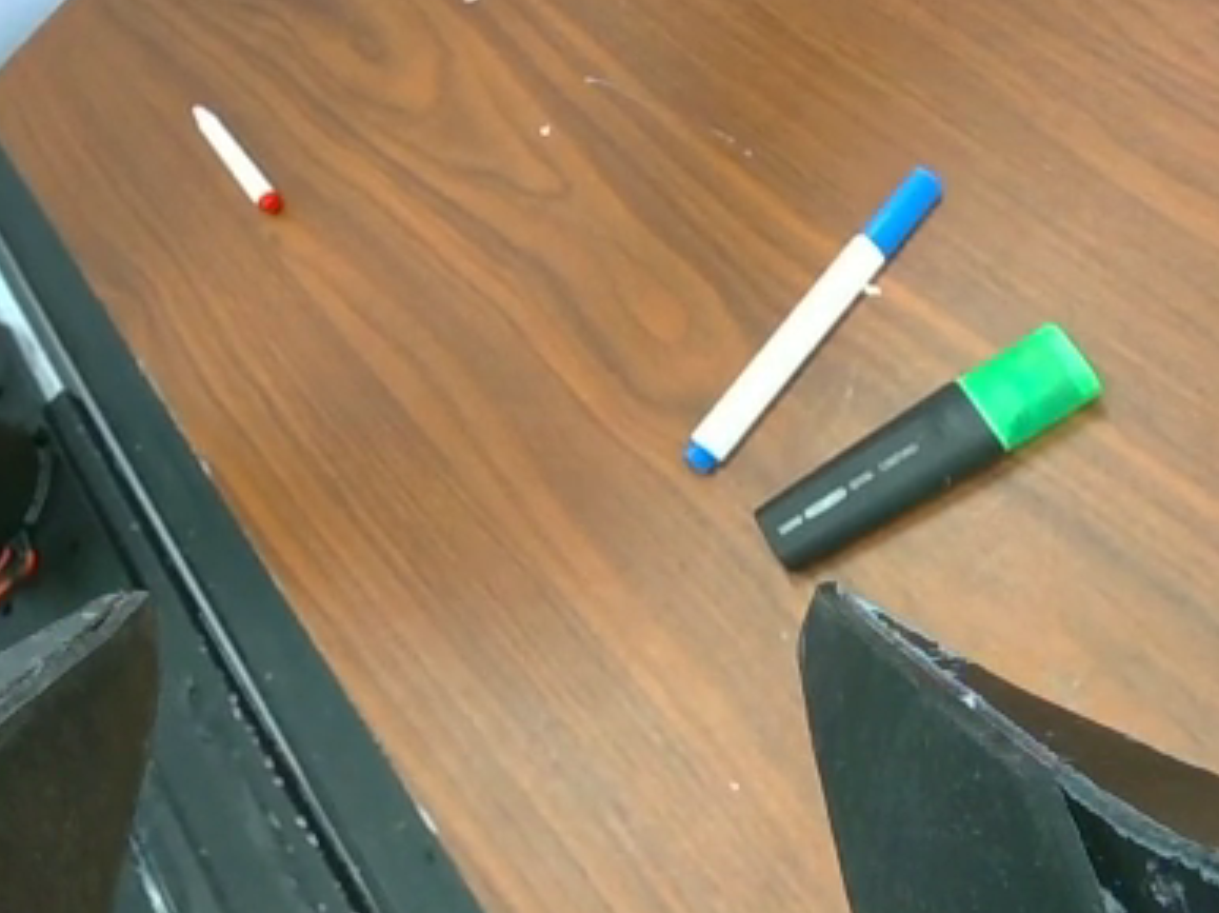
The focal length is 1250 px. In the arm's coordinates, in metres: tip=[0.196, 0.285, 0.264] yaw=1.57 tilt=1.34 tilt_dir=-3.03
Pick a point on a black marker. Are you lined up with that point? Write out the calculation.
Black marker: pixel (1040, 377)
Going straight down, the gripper lands at: (859, 861)
Error right in the picture: about 0.072 m
Error up in the picture: about 0.129 m
Picture right, in the arm's axes = (cos(yaw), sin(yaw)) = (cos(1.57), sin(1.57)) = (0.001, 1.000)
Picture up, in the arm's axes = (-sin(yaw), cos(yaw)) = (-1.000, 0.001)
Move = error right * picture right + error up * picture up = 0.072 * (0.001, 1.000) + 0.129 * (-1.000, 0.001) = (-0.129, 0.072) m
New position = tip + move = (0.196, 0.285) + (-0.129, 0.072) = (0.067, 0.357) m
Distance to move = sqrt((-0.129)^2 + 0.072^2) = 0.148 m
Lined up (within 0.02 m)? 0.148 >= 0.02, so no
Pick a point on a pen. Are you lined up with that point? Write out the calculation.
Pen: pixel (828, 298)
Going straight down, the gripper lands at: (859, 861)
Error right in the picture: about 0.015 m (as if seen from straight overhead; perspective puts the point's pixel left of the landing spot)
Error up in the picture: about 0.176 m
Picture right, in the arm's axes = (cos(yaw), sin(yaw)) = (cos(1.57), sin(1.57)) = (0.001, 1.000)
Picture up, in the arm's axes = (-sin(yaw), cos(yaw)) = (-1.000, 0.001)
Move = error right * picture right + error up * picture up = 0.015 * (0.001, 1.000) + 0.176 * (-1.000, 0.001) = (-0.176, 0.015) m
New position = tip + move = (0.196, 0.285) + (-0.176, 0.015) = (0.020, 0.300) m
Distance to move = sqrt((-0.176)^2 + 0.015^2) = 0.177 m
Lined up (within 0.02 m)? 0.177 >= 0.02, so no
